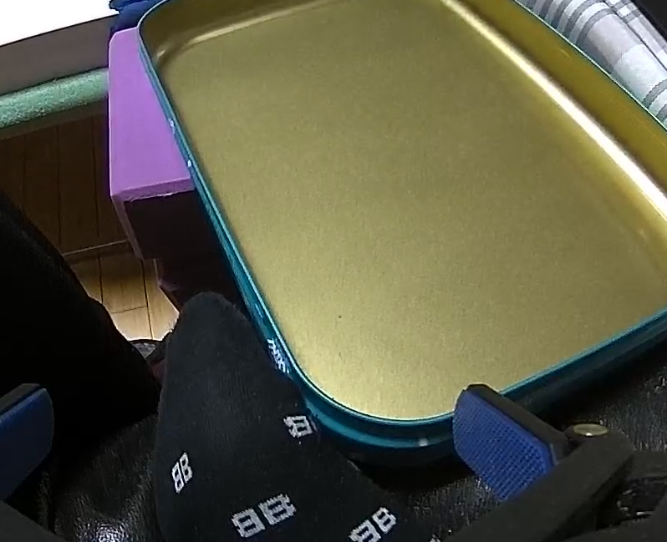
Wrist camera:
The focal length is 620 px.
Q1. camera to the point at (262, 473) distance pls
A1. ~15.7 cm

Q2. in the picture how much farther away the point at (90, 14) is than the point at (549, 297)
A2. ~16.0 cm

Q3. Which is nearer in depth, the point at (470, 148) or the point at (33, 10)?
A3. the point at (470, 148)

Q4. Give me the depth of the point at (464, 261).
A4. ~25.0 cm

Q5. Camera distance of the point at (28, 75)?
A5. ~41.4 cm

